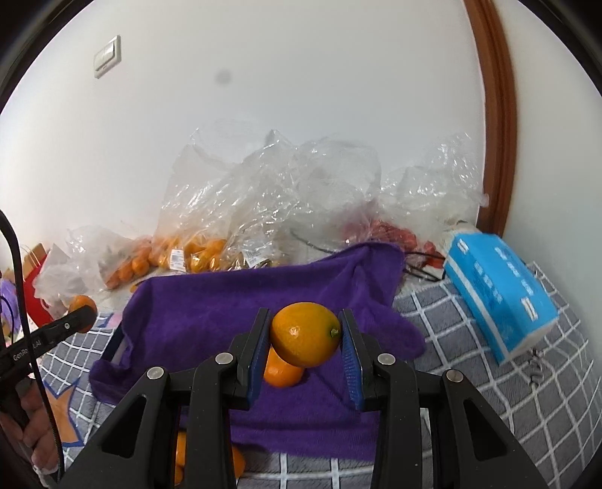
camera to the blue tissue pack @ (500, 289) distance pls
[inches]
about 6.5 inches
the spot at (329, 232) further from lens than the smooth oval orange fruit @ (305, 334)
yes
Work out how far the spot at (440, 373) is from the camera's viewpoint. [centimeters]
about 17.3 centimeters
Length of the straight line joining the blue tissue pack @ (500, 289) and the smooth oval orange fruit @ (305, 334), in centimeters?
about 20.1 centimeters
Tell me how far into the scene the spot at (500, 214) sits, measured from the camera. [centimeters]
about 36.8 centimeters
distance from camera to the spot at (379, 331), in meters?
about 0.194 meters
